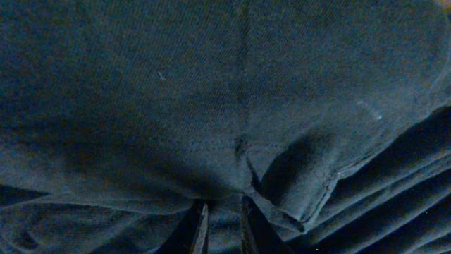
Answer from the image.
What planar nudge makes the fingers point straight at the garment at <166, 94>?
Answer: 0.02 m to the left, 0.05 m up
